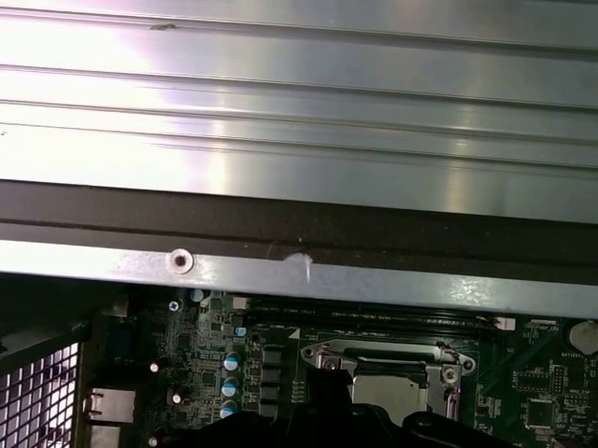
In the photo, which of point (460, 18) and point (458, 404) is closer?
point (458, 404)

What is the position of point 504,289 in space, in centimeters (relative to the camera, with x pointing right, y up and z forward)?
(4.0, -1.2, 7.2)

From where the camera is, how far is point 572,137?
0.778 feet

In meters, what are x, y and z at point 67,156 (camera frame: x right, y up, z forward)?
(-0.156, 0.050, 0.249)

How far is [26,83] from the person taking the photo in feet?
0.815

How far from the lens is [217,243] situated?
7.2cm

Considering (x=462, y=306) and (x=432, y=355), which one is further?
(x=432, y=355)

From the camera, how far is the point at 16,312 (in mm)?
112

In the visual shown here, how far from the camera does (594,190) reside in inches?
9.20

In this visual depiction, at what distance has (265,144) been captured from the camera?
9.73 inches

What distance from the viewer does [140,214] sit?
2.81 inches

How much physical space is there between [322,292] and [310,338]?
15.6cm

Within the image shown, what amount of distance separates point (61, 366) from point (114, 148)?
14.3 cm

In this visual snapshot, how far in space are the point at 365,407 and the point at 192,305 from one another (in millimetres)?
136

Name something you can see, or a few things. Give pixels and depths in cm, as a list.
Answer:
- cover (374, 355): 21.7 cm
- case wall (299, 271): 7.2 cm
- cpu (388, 393): 21.0 cm

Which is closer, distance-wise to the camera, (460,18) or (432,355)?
(432,355)

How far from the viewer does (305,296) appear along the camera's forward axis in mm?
72

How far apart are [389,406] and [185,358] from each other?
12.2 centimetres
